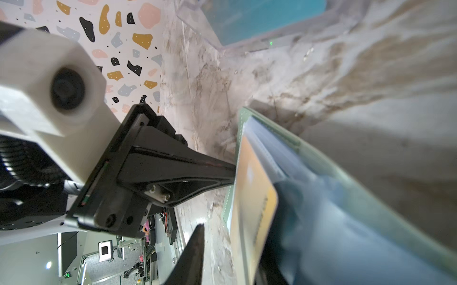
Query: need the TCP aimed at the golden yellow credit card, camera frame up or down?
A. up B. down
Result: A. up
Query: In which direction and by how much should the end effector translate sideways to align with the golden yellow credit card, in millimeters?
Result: Right: 12 millimetres
